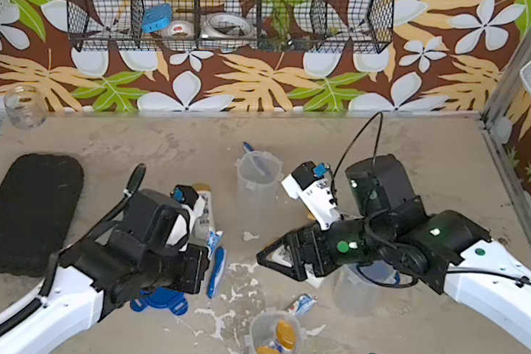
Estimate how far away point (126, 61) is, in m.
1.164
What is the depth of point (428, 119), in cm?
124.6
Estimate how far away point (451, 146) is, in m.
1.196
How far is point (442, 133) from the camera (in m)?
1.212
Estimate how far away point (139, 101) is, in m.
1.255
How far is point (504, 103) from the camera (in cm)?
122.2
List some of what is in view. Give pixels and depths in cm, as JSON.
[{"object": "glass jar corner", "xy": [26, 106], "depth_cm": 124.0}, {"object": "small toothpaste tube", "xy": [304, 303], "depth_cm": 93.1}, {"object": "black rubber mat", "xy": [27, 224], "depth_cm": 96.4}]
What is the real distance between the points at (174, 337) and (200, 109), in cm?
56.7
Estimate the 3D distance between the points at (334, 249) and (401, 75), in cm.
65.5
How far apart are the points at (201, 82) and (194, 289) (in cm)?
60.1
